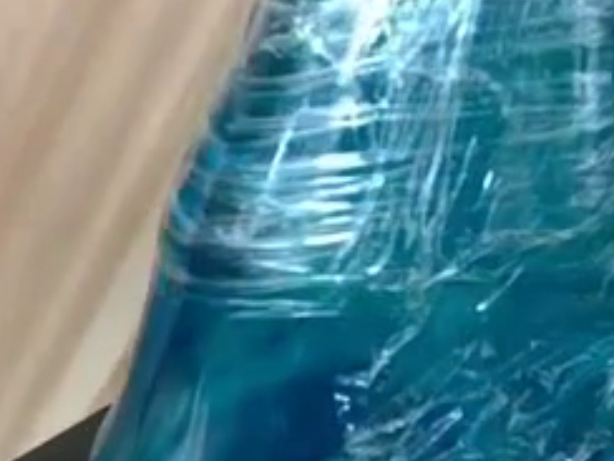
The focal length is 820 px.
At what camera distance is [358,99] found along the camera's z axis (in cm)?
6.8

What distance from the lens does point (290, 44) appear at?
0.071 m

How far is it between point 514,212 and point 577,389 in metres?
0.016

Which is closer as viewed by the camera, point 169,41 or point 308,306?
point 308,306

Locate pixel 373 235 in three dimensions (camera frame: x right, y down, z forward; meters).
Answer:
(0.005, 0.000, 0.066)

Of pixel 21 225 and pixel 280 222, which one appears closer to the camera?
pixel 280 222

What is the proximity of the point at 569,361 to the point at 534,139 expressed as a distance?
1.9 cm

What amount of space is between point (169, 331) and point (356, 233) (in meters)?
0.018

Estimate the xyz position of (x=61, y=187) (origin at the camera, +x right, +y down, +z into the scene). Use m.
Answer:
(-0.043, -0.007, 0.144)

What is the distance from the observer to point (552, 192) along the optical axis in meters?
0.068

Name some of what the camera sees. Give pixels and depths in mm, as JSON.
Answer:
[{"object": "soap bottle", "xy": [406, 333], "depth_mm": 65}]

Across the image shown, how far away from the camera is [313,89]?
0.069 meters

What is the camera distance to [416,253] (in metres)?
0.066

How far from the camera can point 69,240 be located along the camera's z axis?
0.146 metres

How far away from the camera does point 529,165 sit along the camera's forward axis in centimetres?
6.8

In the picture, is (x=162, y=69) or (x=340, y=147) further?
(x=162, y=69)

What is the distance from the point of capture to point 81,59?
140mm

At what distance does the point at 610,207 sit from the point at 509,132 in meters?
0.011
